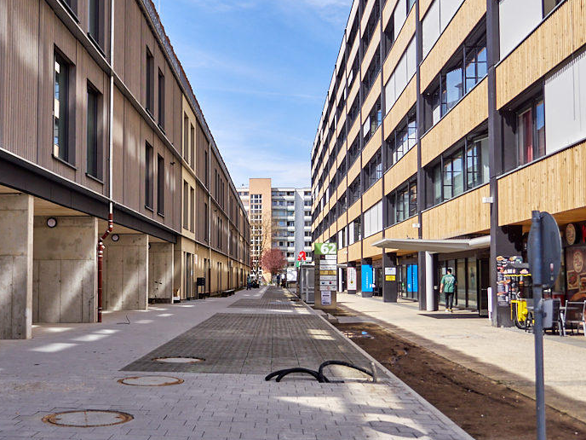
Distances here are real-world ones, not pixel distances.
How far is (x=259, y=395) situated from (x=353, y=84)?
4758cm

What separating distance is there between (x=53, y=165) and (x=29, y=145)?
1356 millimetres

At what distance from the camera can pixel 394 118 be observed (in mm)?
36900

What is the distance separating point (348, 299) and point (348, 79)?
816 inches

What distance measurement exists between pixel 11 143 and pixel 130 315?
11050 mm

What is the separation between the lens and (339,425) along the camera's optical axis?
6.58 metres

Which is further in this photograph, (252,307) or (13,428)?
(252,307)

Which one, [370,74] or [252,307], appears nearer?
[252,307]

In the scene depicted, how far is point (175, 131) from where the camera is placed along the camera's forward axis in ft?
114

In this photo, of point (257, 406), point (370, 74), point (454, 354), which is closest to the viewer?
point (257, 406)

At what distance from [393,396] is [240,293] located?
56.2 m

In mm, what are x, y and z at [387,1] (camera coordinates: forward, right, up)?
(39290, 5341, 12535)

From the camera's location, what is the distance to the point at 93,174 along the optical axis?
19.8 meters

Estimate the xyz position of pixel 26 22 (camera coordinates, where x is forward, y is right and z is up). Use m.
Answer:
(14.46, -5.90, 4.37)

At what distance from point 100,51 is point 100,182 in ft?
12.6

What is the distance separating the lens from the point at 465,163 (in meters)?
24.8

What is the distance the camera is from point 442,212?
89.3ft

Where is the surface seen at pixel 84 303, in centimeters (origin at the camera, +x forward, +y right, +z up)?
(1945, -619, -250)

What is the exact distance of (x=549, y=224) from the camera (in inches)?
188

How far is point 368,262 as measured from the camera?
51.5 meters

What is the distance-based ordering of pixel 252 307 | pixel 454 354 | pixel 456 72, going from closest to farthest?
pixel 454 354, pixel 456 72, pixel 252 307

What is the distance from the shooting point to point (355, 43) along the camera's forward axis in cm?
5224
